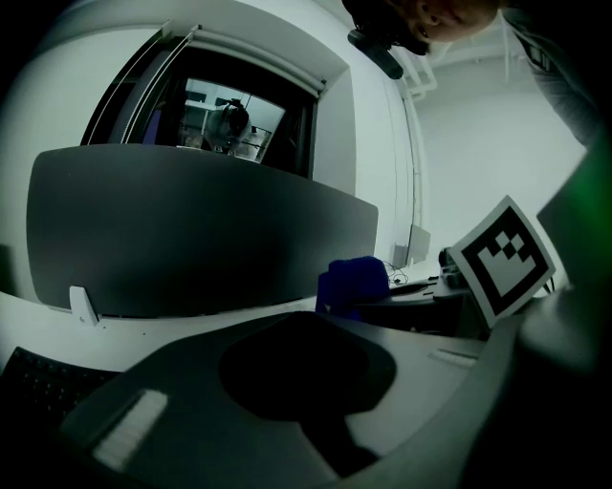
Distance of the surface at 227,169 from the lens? 7.2 inches.
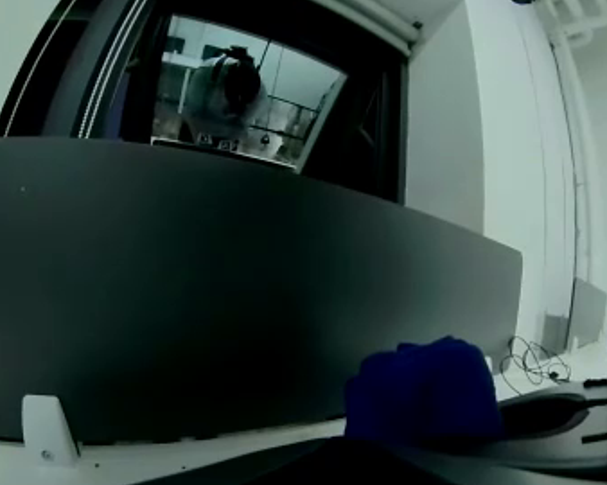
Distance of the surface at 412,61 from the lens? 31.4 inches.
